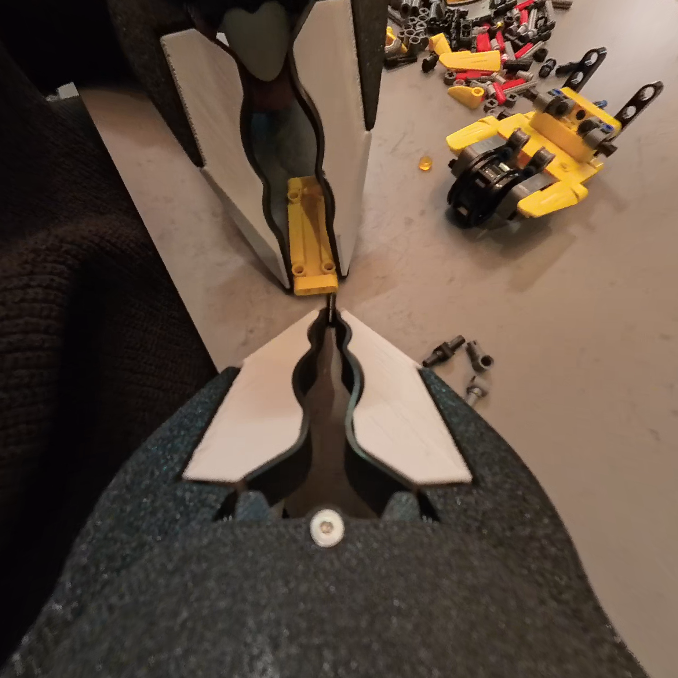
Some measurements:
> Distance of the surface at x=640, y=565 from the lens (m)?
0.121 m
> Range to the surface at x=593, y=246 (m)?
0.165 m
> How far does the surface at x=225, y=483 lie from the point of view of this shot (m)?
0.062 m
